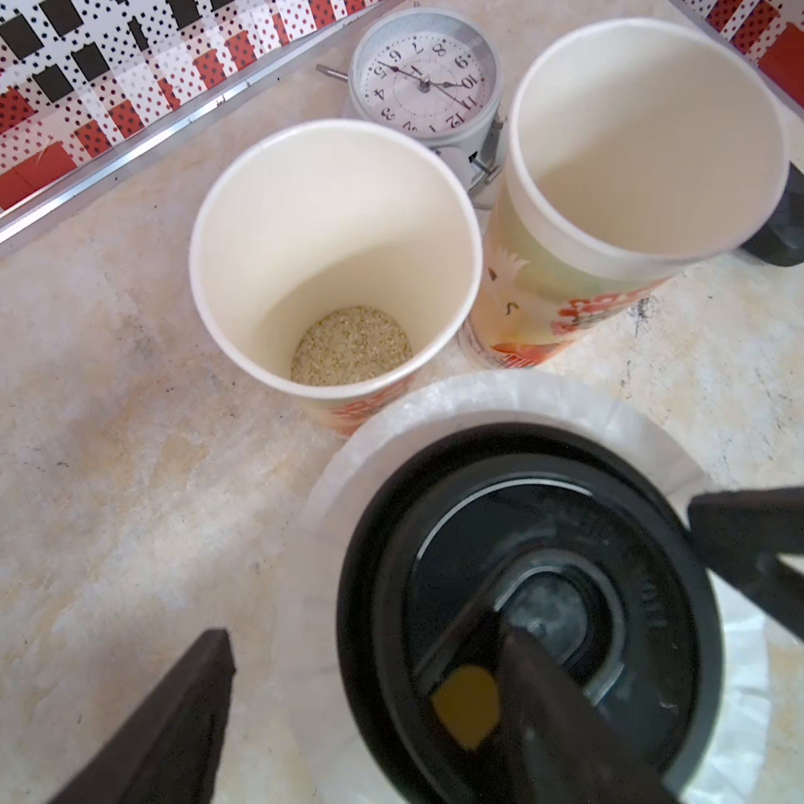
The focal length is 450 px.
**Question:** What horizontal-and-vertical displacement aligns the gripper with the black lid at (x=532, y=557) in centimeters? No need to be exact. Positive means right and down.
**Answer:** [4, -1]

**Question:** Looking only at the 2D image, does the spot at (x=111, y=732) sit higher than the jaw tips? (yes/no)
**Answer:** No.

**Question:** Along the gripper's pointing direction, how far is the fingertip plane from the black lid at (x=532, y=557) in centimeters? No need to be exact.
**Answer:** 1

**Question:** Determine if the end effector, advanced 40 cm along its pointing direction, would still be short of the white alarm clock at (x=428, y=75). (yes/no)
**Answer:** No.

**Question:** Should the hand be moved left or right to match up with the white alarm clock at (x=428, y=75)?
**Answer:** right

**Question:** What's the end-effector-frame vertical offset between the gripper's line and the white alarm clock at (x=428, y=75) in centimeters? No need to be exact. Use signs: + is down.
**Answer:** -13

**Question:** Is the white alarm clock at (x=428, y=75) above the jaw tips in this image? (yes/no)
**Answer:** Yes.

